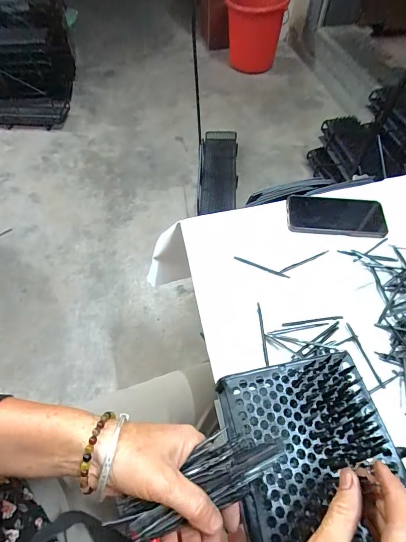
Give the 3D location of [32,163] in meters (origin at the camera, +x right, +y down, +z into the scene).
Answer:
(-0.781, -0.490, 1.463)

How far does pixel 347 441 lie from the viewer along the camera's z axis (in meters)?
0.297

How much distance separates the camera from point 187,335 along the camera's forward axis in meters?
1.084

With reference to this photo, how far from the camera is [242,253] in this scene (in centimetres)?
50.6

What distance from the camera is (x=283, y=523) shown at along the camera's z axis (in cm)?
26.3

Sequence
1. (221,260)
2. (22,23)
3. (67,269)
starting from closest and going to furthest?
(221,260) < (67,269) < (22,23)

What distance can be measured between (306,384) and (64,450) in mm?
228

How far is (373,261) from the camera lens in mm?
500

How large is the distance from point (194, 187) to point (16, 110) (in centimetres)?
105.0

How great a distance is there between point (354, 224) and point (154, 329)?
0.768 meters

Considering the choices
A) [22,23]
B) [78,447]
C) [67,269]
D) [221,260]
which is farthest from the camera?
[22,23]

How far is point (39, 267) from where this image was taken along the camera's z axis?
49.42 inches

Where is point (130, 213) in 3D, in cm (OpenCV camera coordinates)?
(-31.7, -25.1, 139.7)

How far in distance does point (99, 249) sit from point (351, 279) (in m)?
1.052

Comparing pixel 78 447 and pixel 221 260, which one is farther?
pixel 221 260

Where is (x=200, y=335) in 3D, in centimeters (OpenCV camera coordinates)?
(-0.9, 21.7, 107.7)

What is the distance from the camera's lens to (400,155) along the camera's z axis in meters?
1.274

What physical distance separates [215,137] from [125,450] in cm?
159.6

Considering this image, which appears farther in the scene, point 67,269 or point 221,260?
point 67,269

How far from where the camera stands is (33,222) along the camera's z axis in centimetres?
136.0

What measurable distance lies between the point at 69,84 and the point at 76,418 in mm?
2063

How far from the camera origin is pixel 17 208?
1424mm

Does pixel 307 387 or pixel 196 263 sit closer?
pixel 307 387
